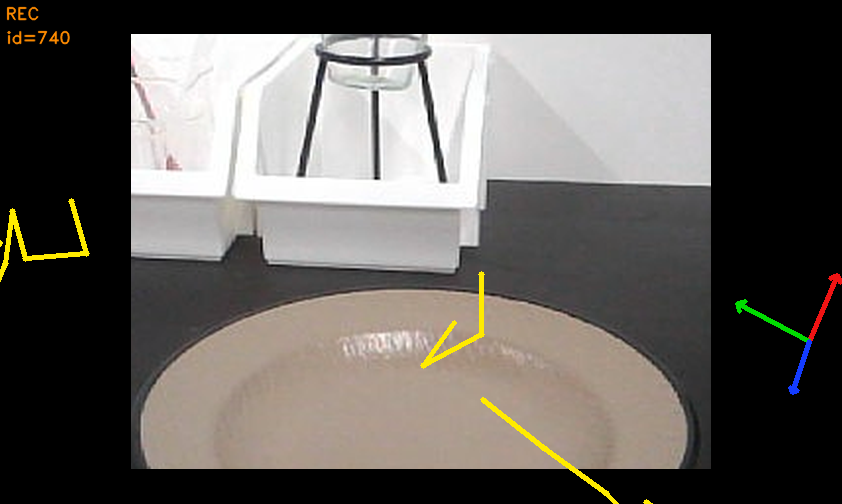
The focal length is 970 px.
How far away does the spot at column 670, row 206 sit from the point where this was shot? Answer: About 0.768 m.
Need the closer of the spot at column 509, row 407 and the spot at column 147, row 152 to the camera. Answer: The spot at column 509, row 407.
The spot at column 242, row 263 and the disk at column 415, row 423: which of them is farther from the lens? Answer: The spot at column 242, row 263.
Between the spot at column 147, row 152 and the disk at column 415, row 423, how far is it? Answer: About 0.418 m.
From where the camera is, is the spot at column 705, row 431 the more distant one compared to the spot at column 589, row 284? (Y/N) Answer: N.
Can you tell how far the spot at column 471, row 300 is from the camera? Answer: About 0.487 m.
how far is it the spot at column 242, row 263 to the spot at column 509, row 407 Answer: About 0.280 m.
